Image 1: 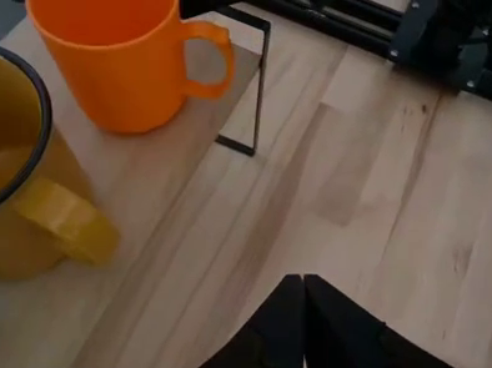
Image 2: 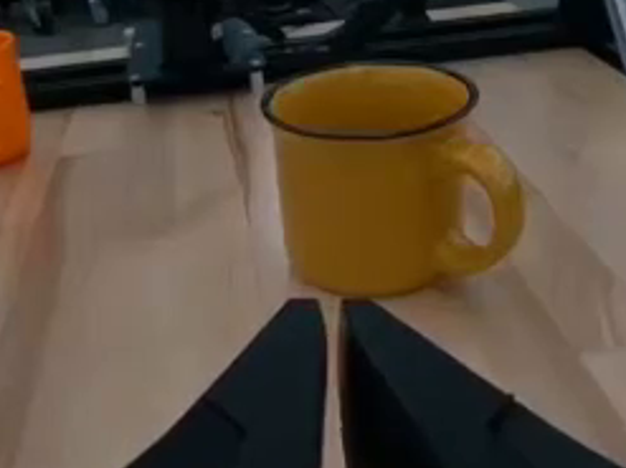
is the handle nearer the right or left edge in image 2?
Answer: Right
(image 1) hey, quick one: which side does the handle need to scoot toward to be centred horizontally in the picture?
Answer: Right
